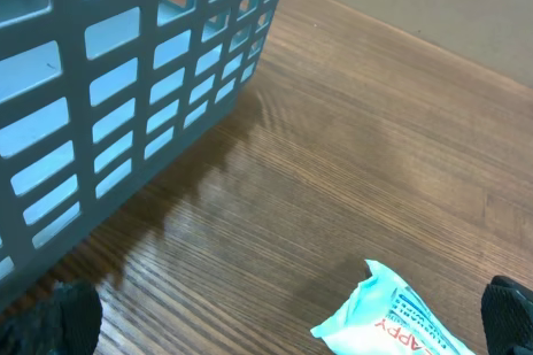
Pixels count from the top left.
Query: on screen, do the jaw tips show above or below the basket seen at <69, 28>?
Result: below
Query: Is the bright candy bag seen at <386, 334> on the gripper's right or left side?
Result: right
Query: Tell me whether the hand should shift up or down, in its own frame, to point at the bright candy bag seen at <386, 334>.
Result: down
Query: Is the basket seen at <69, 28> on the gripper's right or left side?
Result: left
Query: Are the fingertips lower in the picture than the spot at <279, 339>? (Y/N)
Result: N
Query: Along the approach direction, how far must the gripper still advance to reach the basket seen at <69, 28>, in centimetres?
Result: 5.3cm
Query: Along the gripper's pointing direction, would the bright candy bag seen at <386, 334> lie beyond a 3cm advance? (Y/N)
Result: Y
